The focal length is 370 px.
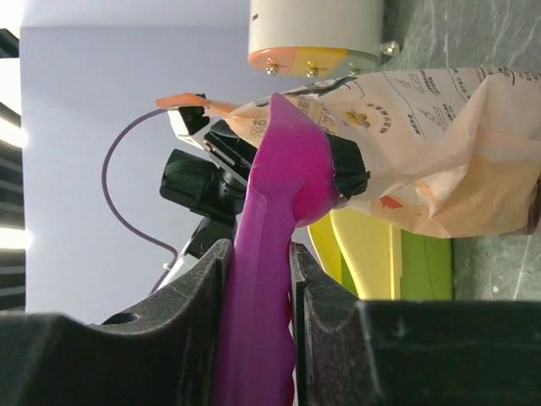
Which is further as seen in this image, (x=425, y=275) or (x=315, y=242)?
(x=315, y=242)

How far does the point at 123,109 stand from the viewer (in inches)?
38.26

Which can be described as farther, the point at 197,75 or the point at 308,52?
the point at 197,75

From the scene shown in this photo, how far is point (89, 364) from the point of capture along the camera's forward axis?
0.040 m

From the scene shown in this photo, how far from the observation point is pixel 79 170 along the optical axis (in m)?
0.970

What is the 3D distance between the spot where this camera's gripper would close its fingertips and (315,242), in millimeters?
511

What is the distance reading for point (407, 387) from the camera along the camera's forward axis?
0.030 m

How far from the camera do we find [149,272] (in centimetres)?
96.4

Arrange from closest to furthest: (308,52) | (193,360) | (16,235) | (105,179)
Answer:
(193,360) < (308,52) < (105,179) < (16,235)

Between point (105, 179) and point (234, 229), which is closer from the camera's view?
point (234, 229)

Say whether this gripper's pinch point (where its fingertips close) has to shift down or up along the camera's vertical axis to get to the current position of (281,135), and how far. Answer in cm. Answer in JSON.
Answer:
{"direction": "up", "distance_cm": 5.1}

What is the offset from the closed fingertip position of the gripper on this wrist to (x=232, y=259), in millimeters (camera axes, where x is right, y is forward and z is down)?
(-11, -16, 2)

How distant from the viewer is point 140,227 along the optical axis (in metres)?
0.967

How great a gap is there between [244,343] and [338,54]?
57.8cm

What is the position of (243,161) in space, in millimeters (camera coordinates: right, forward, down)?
(-32, 441, -50)

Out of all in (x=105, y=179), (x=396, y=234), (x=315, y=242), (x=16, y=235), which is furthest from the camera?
(x=16, y=235)

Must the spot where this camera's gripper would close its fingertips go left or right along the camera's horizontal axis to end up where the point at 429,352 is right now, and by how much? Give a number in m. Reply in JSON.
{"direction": "right", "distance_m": 0.017}

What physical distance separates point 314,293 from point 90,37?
3.648 feet

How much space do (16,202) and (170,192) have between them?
293.2cm

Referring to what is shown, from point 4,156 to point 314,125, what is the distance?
3.168 metres

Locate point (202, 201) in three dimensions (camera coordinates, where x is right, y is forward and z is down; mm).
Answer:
(-97, 526, -2)

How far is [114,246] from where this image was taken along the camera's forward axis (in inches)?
37.97

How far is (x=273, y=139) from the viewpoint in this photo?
0.582ft

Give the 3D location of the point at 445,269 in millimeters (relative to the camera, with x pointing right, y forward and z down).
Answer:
(201, 417, 76)

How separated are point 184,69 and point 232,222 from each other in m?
0.611

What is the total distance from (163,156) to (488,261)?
808 mm

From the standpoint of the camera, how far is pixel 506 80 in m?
0.217
